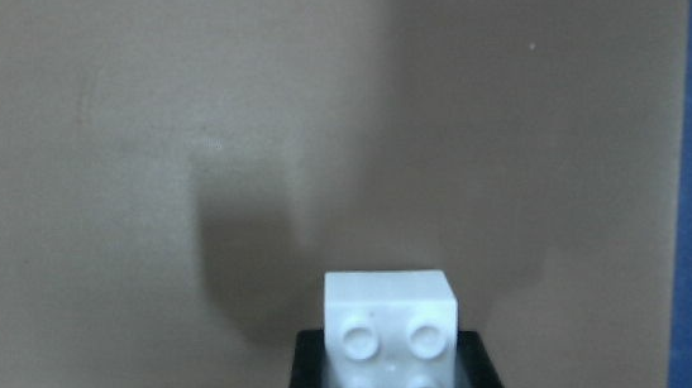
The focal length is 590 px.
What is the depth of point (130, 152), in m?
0.16
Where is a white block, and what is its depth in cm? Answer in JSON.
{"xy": [391, 321], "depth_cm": 14.8}
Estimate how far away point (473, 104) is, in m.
0.16
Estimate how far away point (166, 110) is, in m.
0.16
